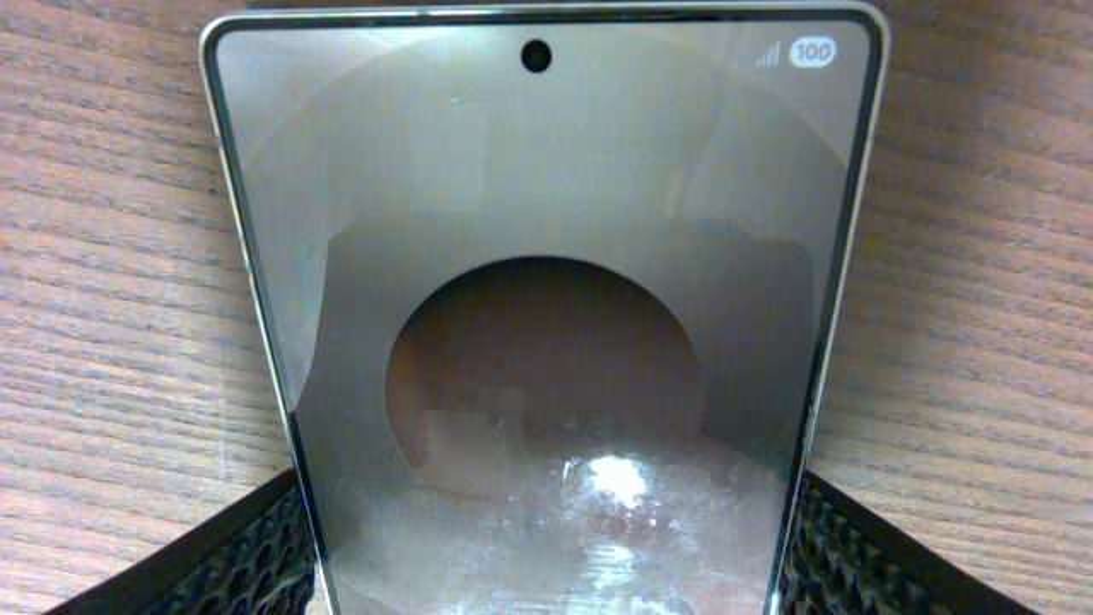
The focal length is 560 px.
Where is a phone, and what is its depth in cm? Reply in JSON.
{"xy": [543, 181], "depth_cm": 7.6}
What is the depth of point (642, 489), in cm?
9.3
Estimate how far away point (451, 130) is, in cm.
7.3
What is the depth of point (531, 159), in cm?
7.4
